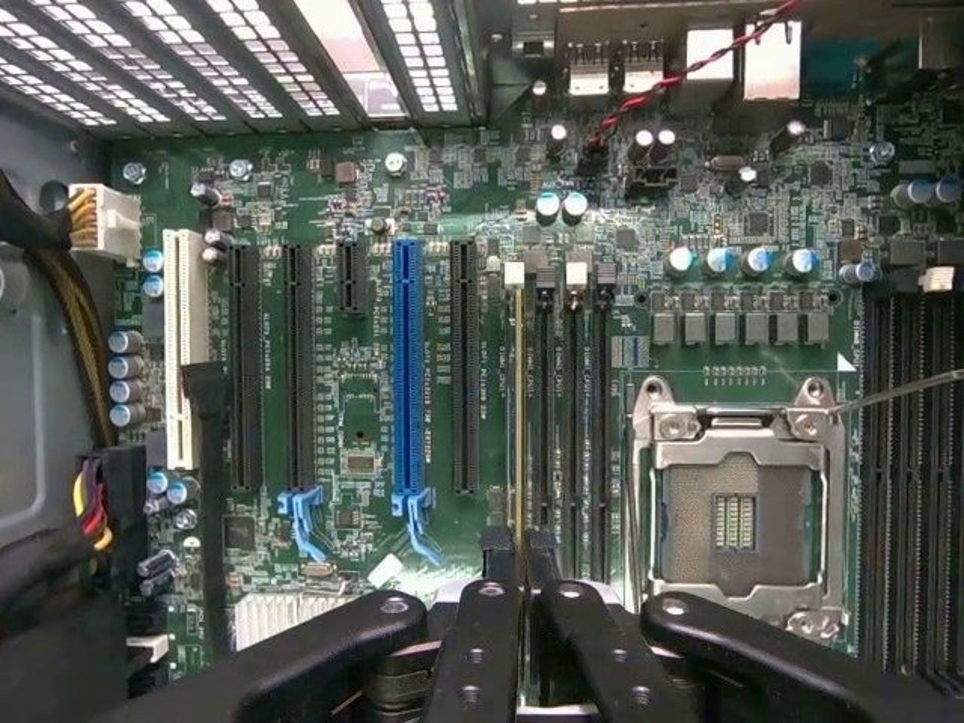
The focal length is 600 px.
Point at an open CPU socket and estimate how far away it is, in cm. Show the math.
Pixel: (732, 511)
Opposite edges: (639, 509), (844, 509)
Apparent span = 844 - 639 = 205 px
Physical span: about 7.2 cm
Distance from the camera = focal length * physical span / apparent span = 600 * 7.2 / 205 = 21.1 cm
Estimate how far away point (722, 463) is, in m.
0.208
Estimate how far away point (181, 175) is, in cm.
22.2
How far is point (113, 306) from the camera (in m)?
0.223
